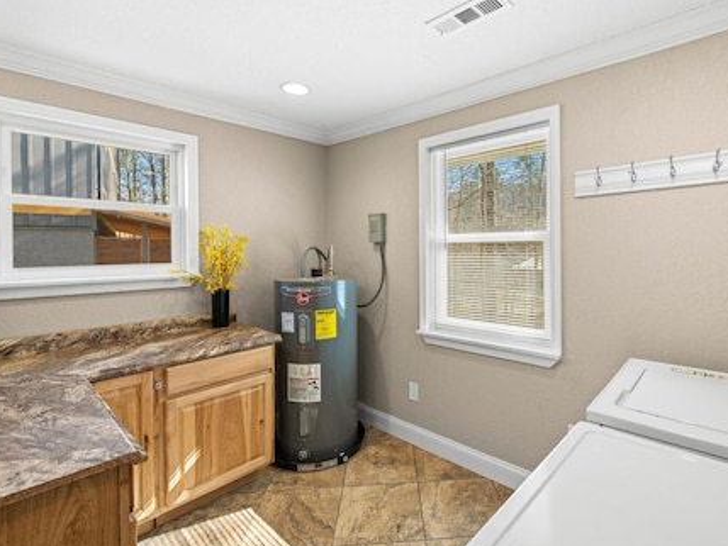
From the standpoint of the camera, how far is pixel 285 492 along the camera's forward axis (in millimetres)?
2452

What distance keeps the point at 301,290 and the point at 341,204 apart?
98 cm

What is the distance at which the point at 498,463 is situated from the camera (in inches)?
91.8

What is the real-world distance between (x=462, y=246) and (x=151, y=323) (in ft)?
6.40

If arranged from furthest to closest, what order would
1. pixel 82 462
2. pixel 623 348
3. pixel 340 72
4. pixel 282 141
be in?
pixel 282 141 > pixel 340 72 > pixel 623 348 > pixel 82 462

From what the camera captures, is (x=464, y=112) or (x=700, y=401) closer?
(x=700, y=401)

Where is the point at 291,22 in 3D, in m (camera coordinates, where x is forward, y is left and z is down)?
(1.75, 0.30, -1.09)

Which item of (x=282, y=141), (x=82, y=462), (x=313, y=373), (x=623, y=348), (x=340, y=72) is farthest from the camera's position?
(x=282, y=141)

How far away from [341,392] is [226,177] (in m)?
1.64

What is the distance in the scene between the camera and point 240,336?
8.22 ft

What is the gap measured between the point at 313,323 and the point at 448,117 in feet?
5.11

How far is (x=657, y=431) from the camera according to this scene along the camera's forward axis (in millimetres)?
1087

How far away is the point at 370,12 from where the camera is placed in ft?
5.35

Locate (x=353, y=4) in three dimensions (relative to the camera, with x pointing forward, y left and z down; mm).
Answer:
(1581, 31, -1078)

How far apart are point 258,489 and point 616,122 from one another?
108 inches

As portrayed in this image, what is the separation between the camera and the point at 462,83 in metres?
2.28

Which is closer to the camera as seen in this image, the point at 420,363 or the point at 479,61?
the point at 479,61

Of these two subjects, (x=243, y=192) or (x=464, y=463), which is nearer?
(x=464, y=463)

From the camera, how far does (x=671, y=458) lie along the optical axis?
3.26 ft

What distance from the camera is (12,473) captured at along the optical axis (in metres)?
1.11

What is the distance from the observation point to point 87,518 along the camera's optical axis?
1154 mm

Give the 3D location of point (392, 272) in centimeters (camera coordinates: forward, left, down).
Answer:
(292, -23, -2)

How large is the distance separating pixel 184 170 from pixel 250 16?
4.21ft
